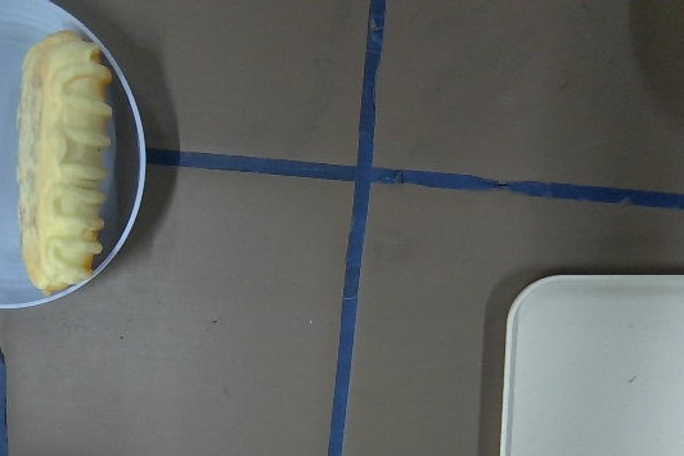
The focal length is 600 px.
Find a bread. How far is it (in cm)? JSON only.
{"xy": [63, 112], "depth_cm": 33.2}
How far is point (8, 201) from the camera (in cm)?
40.1
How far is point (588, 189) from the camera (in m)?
0.393
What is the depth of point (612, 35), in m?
0.375
